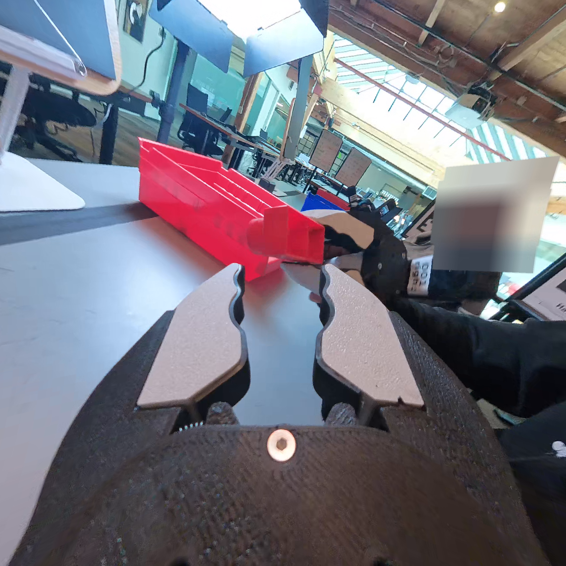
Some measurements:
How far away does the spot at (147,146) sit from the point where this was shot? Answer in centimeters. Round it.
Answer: 40 centimeters
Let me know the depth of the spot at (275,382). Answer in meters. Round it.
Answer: 0.25 meters
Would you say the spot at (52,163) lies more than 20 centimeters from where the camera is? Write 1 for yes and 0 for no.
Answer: 1
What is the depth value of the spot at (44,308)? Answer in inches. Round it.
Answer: 8 inches
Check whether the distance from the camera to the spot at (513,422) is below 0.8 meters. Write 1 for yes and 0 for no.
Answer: 0
